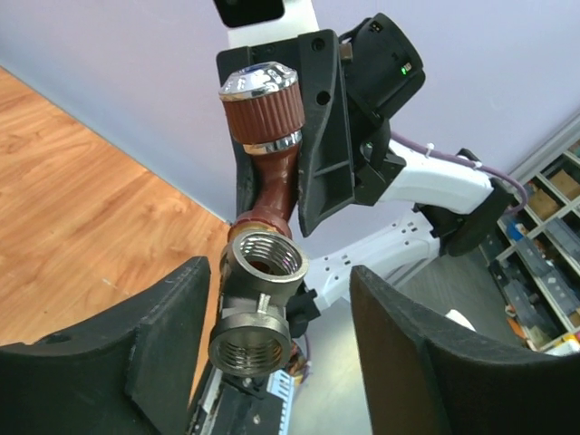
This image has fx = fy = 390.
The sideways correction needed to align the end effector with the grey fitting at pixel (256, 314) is 0.6 cm left.
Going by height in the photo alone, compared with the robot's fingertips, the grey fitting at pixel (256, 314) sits lower.
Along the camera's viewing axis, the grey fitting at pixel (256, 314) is 11.7 cm out.
